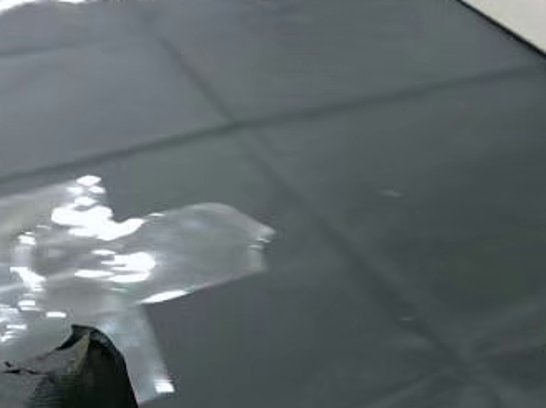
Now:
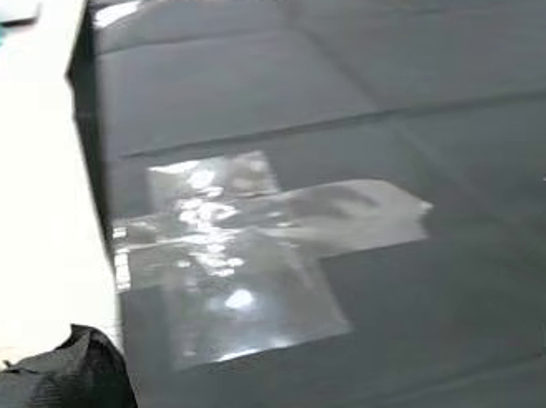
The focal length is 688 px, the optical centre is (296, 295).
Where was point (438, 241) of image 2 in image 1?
[279, 273]
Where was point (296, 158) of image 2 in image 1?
[134, 183]
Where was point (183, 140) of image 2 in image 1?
[11, 169]
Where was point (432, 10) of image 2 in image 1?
[293, 9]
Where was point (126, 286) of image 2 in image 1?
out of view
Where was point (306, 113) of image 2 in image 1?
[150, 131]
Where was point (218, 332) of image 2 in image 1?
hidden
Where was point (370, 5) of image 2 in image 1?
[231, 6]
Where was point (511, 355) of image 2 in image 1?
[344, 405]
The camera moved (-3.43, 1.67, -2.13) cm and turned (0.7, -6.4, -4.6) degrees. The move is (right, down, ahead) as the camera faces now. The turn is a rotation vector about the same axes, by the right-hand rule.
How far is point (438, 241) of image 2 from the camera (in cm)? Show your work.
In image 1: (279, 273)
Lens distortion: small
Without the rotation = (279, 273) rotated by (-0.7, 6.4, 4.6) degrees = (357, 283)
Shift in x = 357 − 438 = -81 px
Pixels from centre = 357 − 296 = 61 px
Depth = (focal length × move right − pixels from centre × move ahead) / shift = (688 × (-3.43) − 61 × (-2.13)) / (-81) = (-2359.84 − (-129.93)) / (-81) = -2229.91 / (-81) = 27.5 cm
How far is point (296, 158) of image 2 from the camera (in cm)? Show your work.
In image 1: (134, 183)
Lens distortion: small
Without the rotation = (134, 183) rotated by (-0.7, 6.4, 4.6) degrees = (222, 184)
Shift in x = 222 − 296 = -74 px
Pixels from centre = 222 − 296 = -74 px
Depth = (focal length × move right − pixels from centre × move ahead) / shift = (688 × (-3.43) − (-74) × (-2.13)) / (-74) = (-2359.84 − 157.62) / (-74) = -2517.46 / (-74) = 34.0 cm
